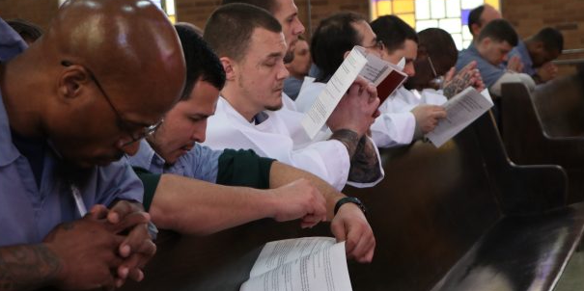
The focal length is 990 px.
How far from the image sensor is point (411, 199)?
3921 mm

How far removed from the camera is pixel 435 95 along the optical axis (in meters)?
5.87

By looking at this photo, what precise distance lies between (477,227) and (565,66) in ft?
25.4

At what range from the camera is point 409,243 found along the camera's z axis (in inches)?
146

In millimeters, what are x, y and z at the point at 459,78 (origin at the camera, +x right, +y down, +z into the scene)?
(981, -392, 5817)

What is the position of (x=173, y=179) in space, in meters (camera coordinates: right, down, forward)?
(-0.28, 0.08, 2.33)

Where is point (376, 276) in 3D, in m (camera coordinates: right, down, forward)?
(0.28, 0.43, 3.24)

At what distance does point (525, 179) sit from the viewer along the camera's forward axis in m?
5.44

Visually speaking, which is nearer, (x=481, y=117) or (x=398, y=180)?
(x=398, y=180)

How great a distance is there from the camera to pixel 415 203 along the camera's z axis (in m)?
3.95

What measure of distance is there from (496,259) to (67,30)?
115 inches

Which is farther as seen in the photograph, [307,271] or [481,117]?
[481,117]

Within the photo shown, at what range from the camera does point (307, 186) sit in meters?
2.62

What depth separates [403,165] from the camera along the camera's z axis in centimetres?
404

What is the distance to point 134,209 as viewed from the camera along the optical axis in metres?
1.92

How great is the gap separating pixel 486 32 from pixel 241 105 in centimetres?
569

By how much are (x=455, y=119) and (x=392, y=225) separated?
3.99 ft

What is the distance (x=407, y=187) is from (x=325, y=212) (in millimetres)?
1296

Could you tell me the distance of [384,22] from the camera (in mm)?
5731

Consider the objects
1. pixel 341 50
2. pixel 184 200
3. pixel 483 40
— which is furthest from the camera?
pixel 483 40

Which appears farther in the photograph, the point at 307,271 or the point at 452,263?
the point at 452,263

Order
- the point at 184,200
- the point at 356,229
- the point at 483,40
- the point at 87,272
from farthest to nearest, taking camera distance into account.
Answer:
the point at 483,40
the point at 356,229
the point at 184,200
the point at 87,272

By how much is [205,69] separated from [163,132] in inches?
8.2
